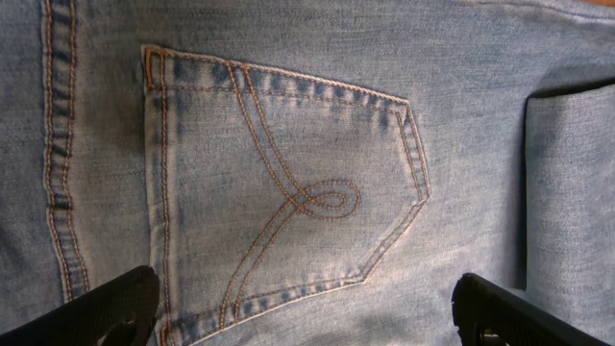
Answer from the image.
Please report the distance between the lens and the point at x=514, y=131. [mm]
188 millimeters
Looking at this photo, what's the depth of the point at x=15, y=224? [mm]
125 millimeters
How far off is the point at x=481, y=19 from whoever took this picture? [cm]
15.1 centimeters
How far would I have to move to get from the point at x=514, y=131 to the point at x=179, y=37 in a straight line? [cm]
19.0 centimeters
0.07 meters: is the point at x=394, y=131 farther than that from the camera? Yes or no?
yes
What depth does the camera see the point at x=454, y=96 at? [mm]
165 millimeters
